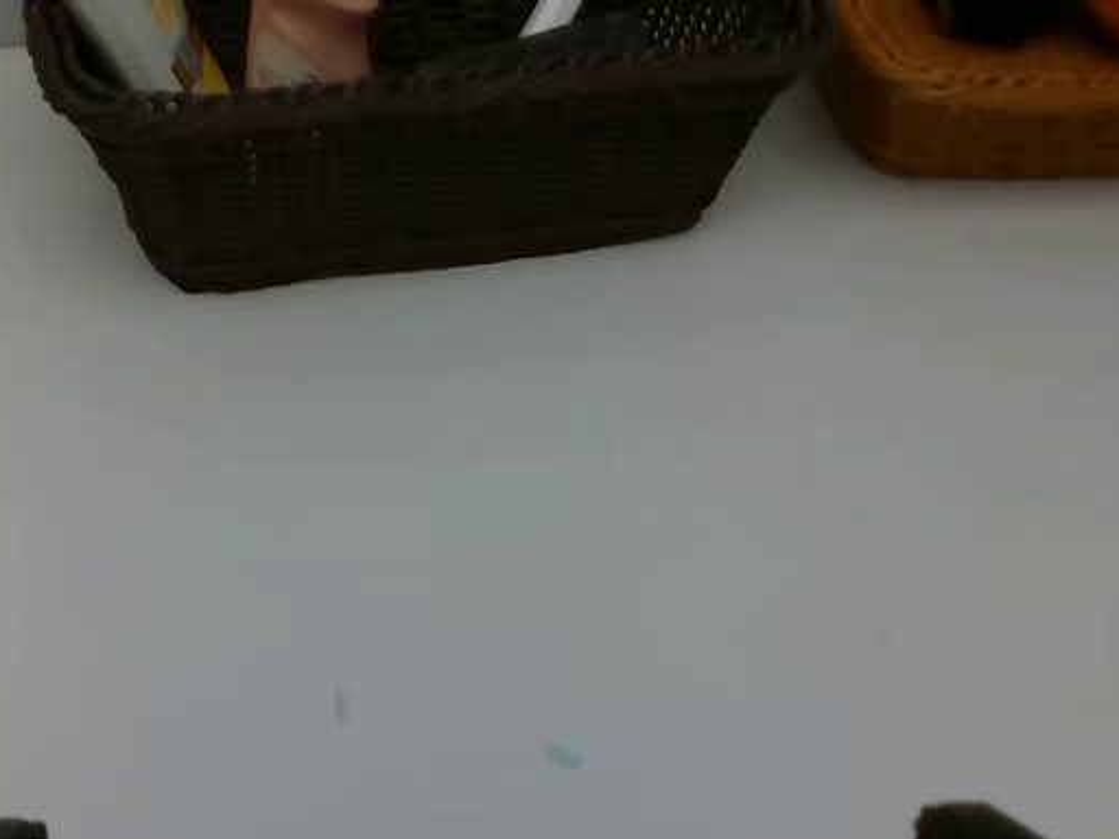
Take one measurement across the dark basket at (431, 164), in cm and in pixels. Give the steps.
Real span ≈ 20.0 cm
Edge pixels: (90, 146), (746, 146)
Span in the image = 746 - 90 = 656 px
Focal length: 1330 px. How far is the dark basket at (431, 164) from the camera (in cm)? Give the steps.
Depth = focal length × real span / span in the image = 1330 × 20.0 / 656 = 40.5 cm
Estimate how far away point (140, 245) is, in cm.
44.5
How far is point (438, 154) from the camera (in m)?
0.390
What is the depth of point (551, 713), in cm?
33.7
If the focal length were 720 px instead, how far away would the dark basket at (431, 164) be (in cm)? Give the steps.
Depth = focal length × real span / span in the image = 720 × 20.0 / 656 = 22.0 cm
